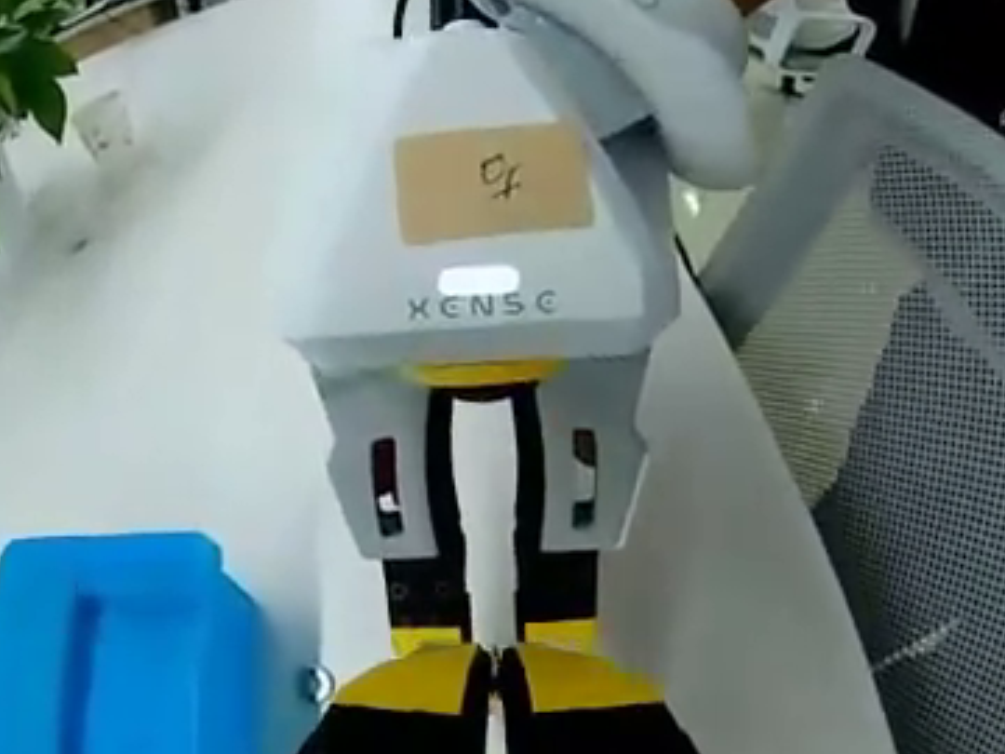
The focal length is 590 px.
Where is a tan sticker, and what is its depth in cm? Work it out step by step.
Pixel: (489, 180)
Edges: (398, 191), (587, 171)
Size in the image = √((587 − 398)² + (191 − 171)²) = 190 px
True size ≈ 2.5 cm
Depth = focal length × true size / size in the image = 590 × 2.5 / 190 = 7.8 cm
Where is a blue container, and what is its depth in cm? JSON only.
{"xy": [118, 710], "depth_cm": 19.0}
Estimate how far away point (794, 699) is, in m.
0.182
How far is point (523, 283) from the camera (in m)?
0.074
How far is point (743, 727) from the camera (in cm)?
17.9
